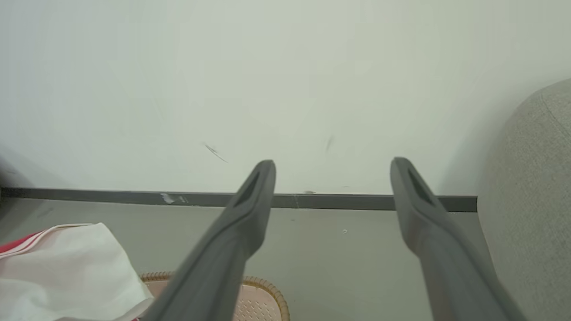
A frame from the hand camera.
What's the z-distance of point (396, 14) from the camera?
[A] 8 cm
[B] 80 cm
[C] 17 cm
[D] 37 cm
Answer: [D]
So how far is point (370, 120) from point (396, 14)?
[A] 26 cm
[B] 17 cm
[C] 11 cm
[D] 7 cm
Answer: [B]
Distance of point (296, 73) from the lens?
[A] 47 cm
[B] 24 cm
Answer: [A]
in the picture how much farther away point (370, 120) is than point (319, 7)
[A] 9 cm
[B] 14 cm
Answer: [A]
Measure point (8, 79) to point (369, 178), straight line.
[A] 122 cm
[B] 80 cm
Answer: [B]
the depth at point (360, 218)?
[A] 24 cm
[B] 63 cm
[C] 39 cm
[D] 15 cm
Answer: [B]
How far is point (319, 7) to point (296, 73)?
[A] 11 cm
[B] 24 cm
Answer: [A]
